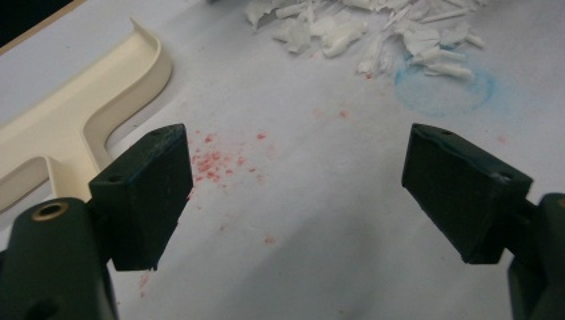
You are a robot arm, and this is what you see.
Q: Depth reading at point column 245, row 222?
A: 13.4 centimeters
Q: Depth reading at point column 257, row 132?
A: 16.1 centimeters
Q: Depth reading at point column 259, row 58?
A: 19.6 centimeters
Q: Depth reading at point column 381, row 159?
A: 13.3 centimeters
